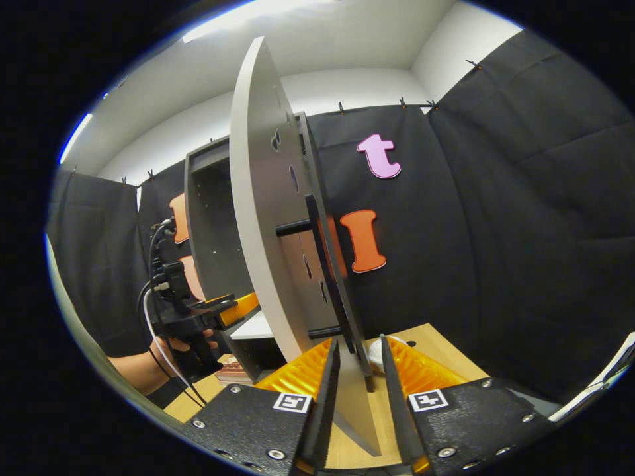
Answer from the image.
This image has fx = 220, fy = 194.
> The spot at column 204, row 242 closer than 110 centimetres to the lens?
Yes.
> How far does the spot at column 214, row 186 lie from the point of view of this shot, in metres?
0.557 metres.
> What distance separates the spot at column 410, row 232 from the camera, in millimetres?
706 millimetres.
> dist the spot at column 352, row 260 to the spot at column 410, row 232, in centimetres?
23.8 centimetres.
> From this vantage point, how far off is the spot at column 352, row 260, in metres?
0.726 metres.
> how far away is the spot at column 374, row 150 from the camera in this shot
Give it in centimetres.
70.4 centimetres.
